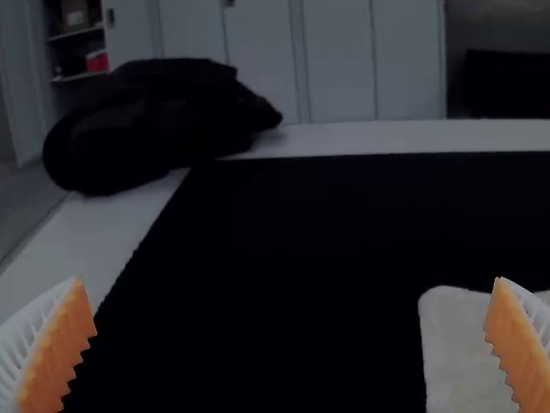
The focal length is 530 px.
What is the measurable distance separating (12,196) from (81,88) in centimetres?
130.3

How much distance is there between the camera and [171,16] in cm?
348.2

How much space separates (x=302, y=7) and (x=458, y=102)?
1.57 metres

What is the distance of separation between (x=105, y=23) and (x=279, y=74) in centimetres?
128.9

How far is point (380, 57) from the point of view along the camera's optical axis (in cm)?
342.9

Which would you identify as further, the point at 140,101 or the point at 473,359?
the point at 140,101

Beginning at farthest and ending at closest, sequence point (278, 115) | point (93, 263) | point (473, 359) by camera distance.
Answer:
1. point (278, 115)
2. point (93, 263)
3. point (473, 359)

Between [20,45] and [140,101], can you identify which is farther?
[20,45]

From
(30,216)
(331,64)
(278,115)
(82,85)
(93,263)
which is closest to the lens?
(93,263)

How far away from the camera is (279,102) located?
3.66m

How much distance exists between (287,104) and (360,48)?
0.66 metres

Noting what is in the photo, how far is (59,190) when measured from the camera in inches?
131.87

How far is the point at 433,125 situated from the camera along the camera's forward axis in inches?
42.19

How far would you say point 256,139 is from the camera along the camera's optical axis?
1.07 metres

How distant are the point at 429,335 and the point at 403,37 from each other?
326.2 centimetres

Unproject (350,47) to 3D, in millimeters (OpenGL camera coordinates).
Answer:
(509, 1089, -3428)

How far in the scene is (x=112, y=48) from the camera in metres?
3.25

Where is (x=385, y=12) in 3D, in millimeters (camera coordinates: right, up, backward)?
(741, 1316, -3290)

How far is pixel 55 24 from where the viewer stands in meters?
3.84

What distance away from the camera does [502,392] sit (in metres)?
0.35

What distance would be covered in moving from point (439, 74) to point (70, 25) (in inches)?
114.66

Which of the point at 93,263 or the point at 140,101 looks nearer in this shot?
the point at 93,263

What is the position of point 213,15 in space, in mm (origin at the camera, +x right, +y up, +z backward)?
(-436, 1332, -3443)
